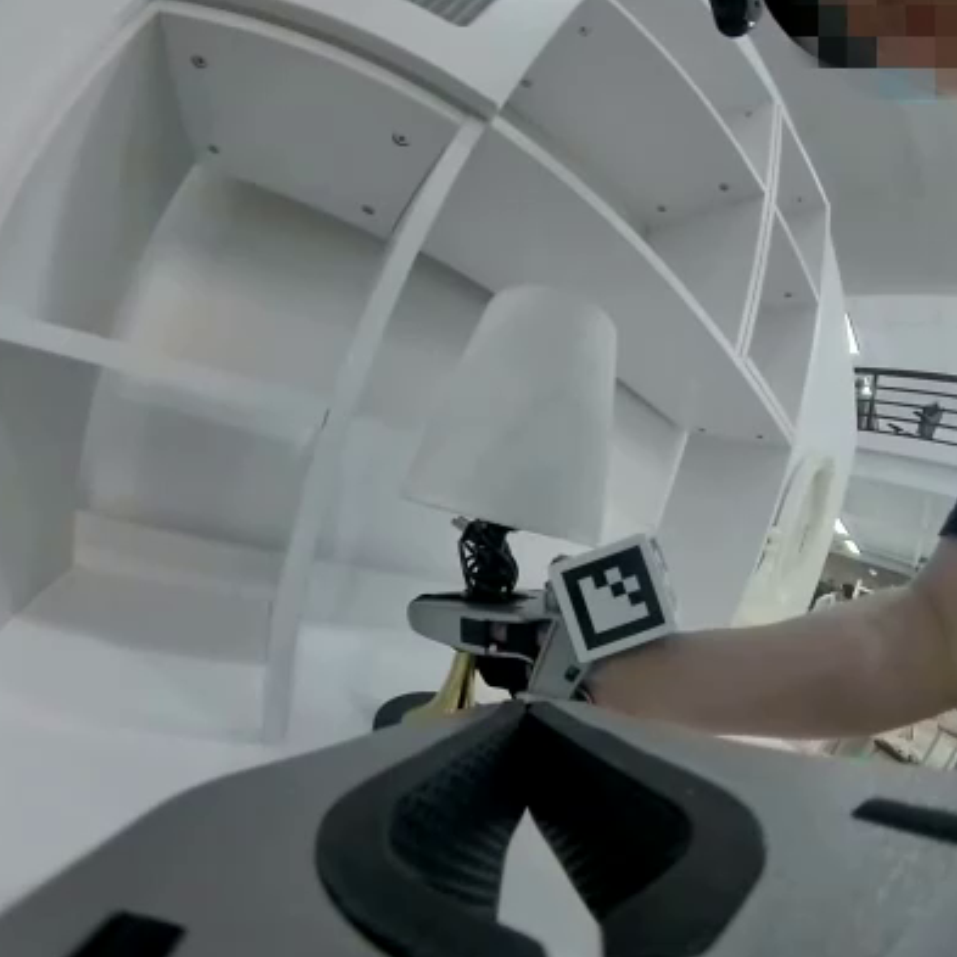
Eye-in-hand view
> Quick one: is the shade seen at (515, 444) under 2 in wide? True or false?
False.
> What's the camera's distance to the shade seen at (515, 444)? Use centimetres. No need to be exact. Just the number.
22
